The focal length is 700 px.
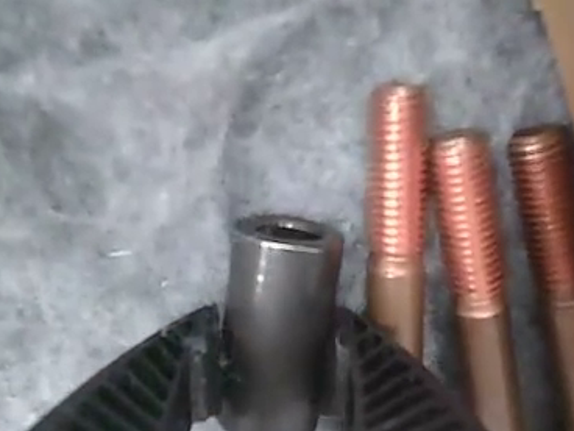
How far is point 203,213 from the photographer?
123 millimetres

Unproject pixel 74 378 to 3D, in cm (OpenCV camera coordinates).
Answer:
(-3.9, 3.0, 12.9)

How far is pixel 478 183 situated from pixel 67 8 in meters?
0.073

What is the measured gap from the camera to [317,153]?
0.122 m

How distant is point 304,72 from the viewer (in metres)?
0.119

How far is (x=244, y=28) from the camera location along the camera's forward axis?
0.116 meters

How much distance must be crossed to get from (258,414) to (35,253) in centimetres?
4.8

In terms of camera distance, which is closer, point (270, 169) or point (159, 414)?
point (159, 414)

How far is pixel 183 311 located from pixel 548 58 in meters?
0.078

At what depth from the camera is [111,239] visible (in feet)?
0.404

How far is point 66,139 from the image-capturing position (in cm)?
11.8

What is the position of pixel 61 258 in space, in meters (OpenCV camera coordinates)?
(-0.039, 0.008, 0.123)

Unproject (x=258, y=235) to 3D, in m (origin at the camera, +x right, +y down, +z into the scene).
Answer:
(-0.005, 0.003, 0.111)

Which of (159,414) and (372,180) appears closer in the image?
(159,414)

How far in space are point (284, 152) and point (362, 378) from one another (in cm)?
4.1

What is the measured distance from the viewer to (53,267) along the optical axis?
0.124 metres

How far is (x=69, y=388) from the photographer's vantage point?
0.129 m

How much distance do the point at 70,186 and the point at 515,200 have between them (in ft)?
0.256

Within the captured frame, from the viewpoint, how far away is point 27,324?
126mm

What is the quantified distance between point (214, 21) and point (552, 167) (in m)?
0.062
